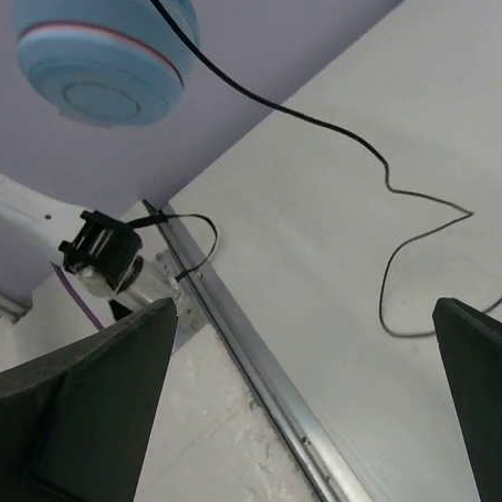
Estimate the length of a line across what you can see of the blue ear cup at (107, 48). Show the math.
Physical size ≈ 7.4 cm
Endpoints: (17, 48), (187, 48)
Size in pixels = 187 − 17 = 170 px
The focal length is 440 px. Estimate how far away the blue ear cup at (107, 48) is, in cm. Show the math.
Depth = focal length × physical size ÷ size in pixels = 440 × 7.4 ÷ 170 = 19.2 cm
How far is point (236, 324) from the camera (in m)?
0.546
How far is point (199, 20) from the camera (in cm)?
74.0
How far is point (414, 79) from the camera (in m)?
0.691
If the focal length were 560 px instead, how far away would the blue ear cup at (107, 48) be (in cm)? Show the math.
Depth = focal length × physical size ÷ size in pixels = 560 × 7.4 ÷ 170 = 24.4 cm
